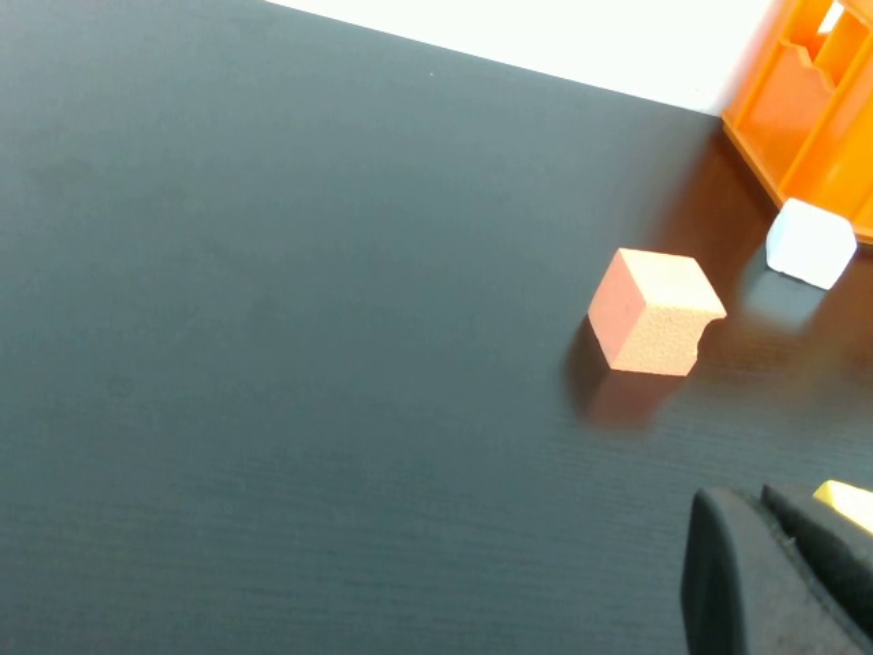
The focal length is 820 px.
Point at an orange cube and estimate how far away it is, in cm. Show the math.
Position in the image: (652, 307)
Edges: (591, 305), (710, 320)
Apparent size = √((710 - 591)² + (320 - 305)²) = 120 px
Real size ≈ 5.3 cm
Depth = focal length · real size / apparent size = 820 · 5.3 / 120 = 36.2 cm
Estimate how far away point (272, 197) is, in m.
0.39
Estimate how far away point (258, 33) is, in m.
0.53
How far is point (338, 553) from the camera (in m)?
0.25
